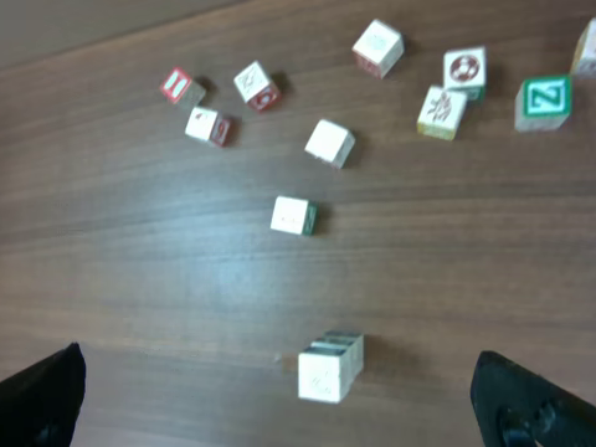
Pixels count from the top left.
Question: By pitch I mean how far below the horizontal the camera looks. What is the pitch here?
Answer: 70°

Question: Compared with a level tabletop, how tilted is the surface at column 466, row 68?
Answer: 2°

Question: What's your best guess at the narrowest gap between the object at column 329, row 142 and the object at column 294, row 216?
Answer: 3.8 centimetres

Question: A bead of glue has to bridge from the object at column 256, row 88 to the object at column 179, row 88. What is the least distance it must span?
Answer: 4.7 centimetres

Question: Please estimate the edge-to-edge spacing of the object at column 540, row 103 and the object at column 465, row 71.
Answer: 2.4 centimetres

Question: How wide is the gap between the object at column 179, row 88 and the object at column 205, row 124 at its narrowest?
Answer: 2.3 centimetres

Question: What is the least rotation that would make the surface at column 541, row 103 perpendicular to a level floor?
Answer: 86°

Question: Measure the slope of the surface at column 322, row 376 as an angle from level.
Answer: 8°

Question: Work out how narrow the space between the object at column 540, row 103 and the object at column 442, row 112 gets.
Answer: 3.5 centimetres

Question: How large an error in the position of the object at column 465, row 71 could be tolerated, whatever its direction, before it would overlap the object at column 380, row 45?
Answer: 3.9 centimetres

